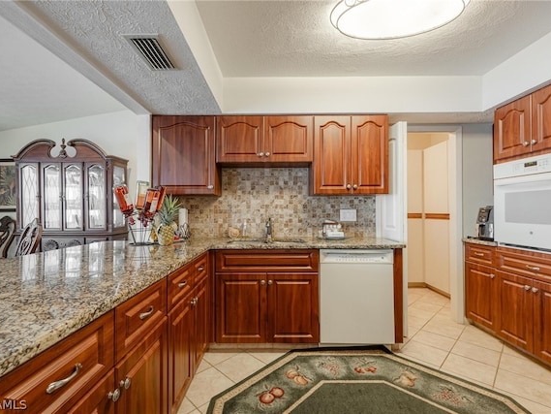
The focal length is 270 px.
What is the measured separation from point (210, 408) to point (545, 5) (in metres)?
3.22

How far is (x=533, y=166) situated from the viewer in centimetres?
214

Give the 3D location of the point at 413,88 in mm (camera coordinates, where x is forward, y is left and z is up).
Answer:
(2585, -1286, 1108)

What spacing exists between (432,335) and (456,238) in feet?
3.39

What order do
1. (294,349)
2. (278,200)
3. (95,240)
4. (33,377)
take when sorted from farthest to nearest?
1. (95,240)
2. (278,200)
3. (294,349)
4. (33,377)

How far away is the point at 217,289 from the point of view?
2.27 meters

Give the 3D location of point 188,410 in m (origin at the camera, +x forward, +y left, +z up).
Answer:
(1.61, 0.52, -1.22)

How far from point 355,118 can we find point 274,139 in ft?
2.59

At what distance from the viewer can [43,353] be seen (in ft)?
1.96

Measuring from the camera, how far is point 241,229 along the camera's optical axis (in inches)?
113

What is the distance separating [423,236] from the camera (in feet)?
13.4

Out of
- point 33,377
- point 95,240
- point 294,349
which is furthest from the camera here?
point 95,240

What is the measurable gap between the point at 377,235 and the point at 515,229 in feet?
3.58

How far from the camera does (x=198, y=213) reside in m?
2.88

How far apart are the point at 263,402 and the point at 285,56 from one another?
2.51m

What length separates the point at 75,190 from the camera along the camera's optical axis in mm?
3661

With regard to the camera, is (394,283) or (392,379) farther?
(394,283)

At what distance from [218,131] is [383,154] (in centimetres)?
157

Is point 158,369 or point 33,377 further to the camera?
point 158,369

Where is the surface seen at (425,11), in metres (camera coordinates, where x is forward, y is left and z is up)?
(1.51, -0.82, 1.07)

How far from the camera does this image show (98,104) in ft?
12.4

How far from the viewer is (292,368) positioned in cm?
206

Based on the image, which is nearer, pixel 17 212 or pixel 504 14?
pixel 504 14
